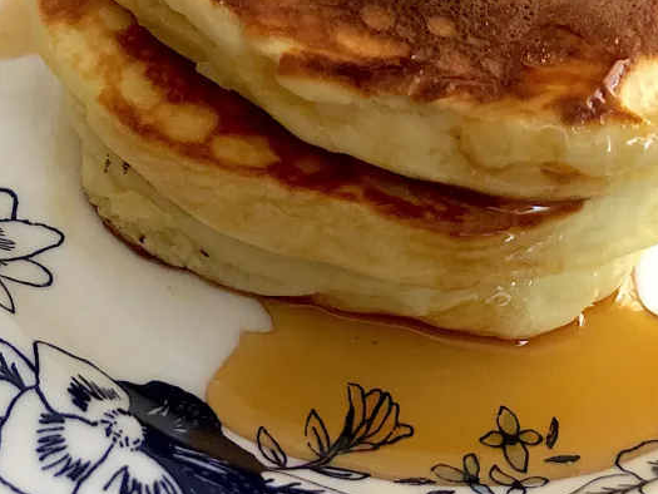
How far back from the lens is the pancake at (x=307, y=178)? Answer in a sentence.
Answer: Measured from the camera, the pancake at (x=307, y=178) is 19.8 centimetres away.
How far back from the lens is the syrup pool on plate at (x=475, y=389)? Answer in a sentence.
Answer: Measured from the camera, the syrup pool on plate at (x=475, y=389) is 20.6 centimetres away.
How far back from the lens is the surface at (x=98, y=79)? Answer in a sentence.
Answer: Measured from the camera, the surface at (x=98, y=79) is 21.3 centimetres away.
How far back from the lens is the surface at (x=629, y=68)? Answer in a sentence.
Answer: Measured from the camera, the surface at (x=629, y=68) is 18.5 centimetres away.
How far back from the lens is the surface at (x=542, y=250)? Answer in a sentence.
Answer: Measured from the camera, the surface at (x=542, y=250) is 19.9 centimetres away.
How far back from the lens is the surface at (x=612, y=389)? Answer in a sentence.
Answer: Measured from the camera, the surface at (x=612, y=389) is 20.4 centimetres away.
